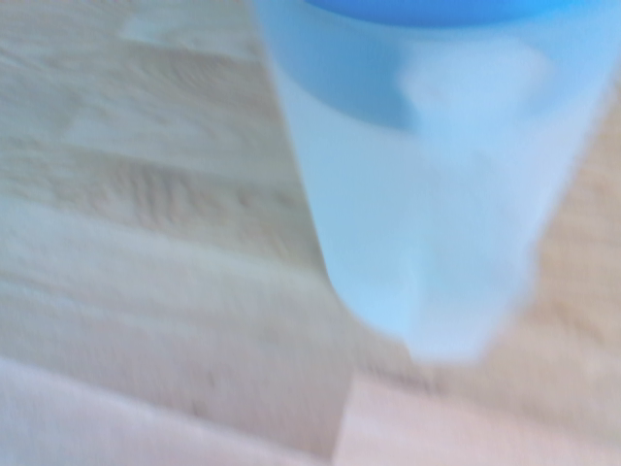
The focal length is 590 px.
depth from camera for the point at 211,174
(in centimetres)
39.6 cm

Depth check: which is nearer the camera, the point at 117,49 or the point at 574,430?
the point at 574,430

what depth is the point at 512,405 at
(in centimetres)
31.5 cm

